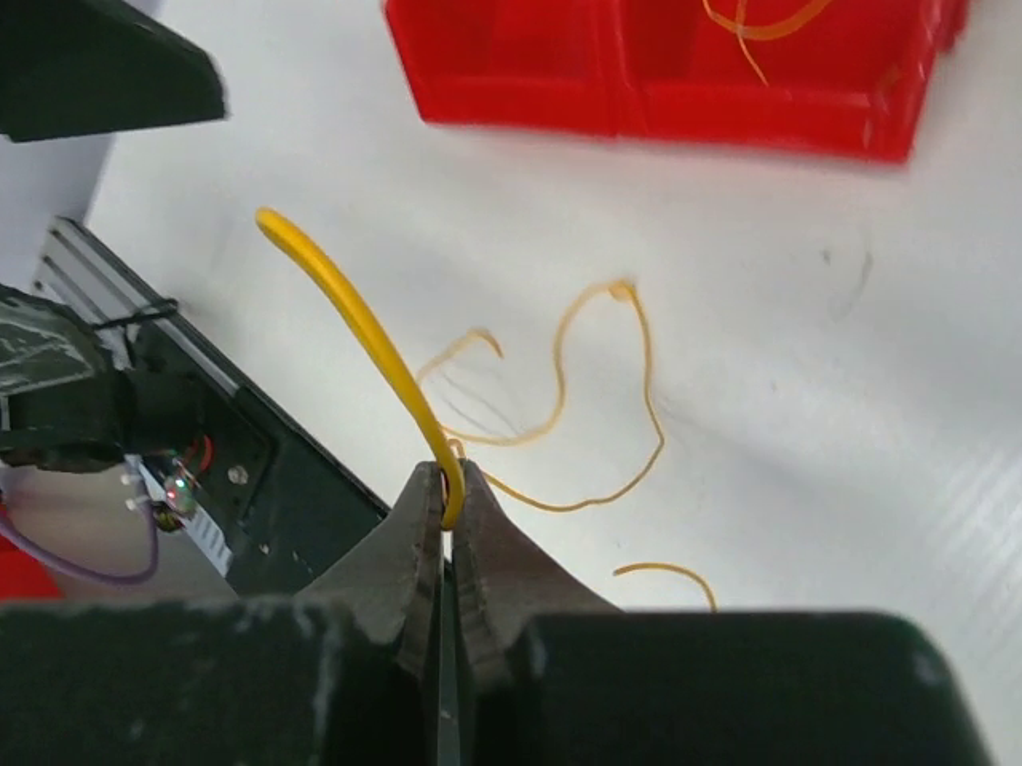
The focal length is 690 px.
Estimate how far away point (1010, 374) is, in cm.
25.9
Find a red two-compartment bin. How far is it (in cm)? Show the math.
Location: (596, 67)
Opposite edges: (409, 81), (928, 81)
Apparent size = 928 - 409 = 519 px
Physical size ≈ 23.6 cm
Distance = focal length * physical size / apparent size = 690 * 23.6 / 519 = 31.4 cm
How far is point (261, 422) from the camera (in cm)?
50.1
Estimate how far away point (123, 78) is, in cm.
17.4
